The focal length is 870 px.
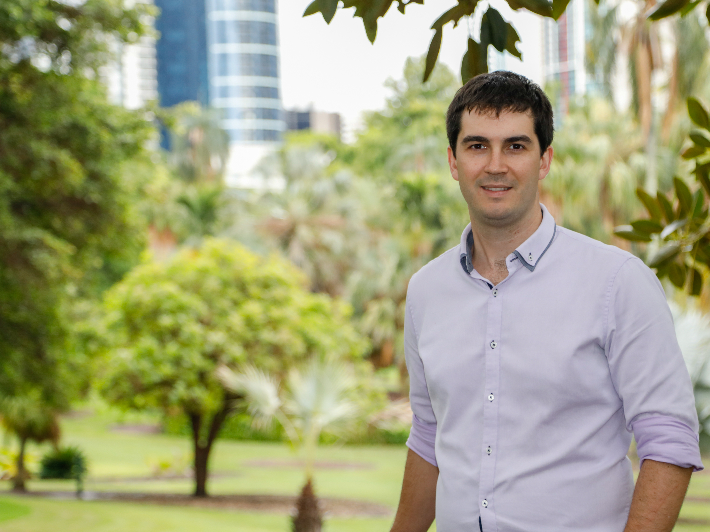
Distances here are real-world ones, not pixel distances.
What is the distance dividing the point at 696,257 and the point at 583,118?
26385 millimetres

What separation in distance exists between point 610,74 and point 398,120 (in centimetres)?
1517

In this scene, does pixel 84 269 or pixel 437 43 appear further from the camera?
pixel 84 269

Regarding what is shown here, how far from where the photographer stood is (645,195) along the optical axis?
316 centimetres

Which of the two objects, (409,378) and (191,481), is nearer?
(409,378)

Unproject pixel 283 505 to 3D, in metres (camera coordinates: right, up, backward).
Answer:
(-1.50, -5.03, -18.18)

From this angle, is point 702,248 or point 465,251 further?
point 702,248

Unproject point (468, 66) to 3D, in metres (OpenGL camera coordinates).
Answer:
(0.31, 0.54, -2.36)

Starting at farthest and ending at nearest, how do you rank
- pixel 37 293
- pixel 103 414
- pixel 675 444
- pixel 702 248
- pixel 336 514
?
pixel 103 414
pixel 336 514
pixel 37 293
pixel 702 248
pixel 675 444

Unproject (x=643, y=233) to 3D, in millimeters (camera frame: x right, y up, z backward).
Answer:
(1063, 121, -3170)

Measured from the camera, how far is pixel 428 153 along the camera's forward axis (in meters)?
30.7

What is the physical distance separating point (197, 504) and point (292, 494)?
332 cm

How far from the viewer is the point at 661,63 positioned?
20665 mm

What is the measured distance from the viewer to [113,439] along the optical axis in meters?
31.6

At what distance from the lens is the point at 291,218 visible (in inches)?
1242

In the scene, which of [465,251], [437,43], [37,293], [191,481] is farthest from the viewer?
[191,481]

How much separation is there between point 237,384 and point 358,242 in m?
19.5

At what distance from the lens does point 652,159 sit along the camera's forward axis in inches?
808

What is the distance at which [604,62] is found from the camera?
21167 mm

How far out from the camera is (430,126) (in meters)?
31.7

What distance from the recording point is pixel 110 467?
25793 mm

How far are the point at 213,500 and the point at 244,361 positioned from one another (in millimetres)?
3620

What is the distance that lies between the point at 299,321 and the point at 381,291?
11.9 metres
